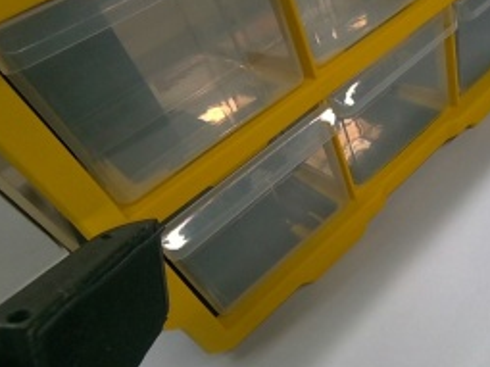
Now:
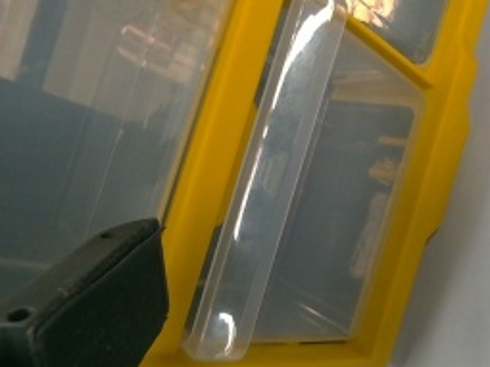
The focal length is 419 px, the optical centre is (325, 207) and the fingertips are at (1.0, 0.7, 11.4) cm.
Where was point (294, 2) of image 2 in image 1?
[319, 110]
